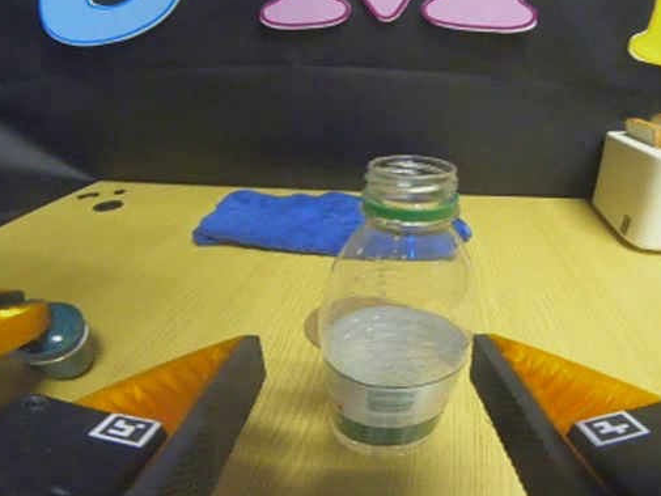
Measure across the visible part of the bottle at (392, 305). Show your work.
Physical size ~ 6.2 cm
Edge pixels: (321, 305), (469, 305)
Size in the image = 469 - 321 = 148 px
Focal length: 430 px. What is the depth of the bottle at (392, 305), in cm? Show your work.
Distance from the camera = focal length * physical size / size in the image = 430 * 6.2 / 148 = 18.0 cm
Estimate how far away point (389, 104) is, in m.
0.653
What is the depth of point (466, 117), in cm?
65.2
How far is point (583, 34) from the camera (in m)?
0.543
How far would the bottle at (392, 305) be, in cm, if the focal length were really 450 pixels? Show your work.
Distance from the camera = focal length * physical size / size in the image = 450 * 6.2 / 148 = 18.9 cm
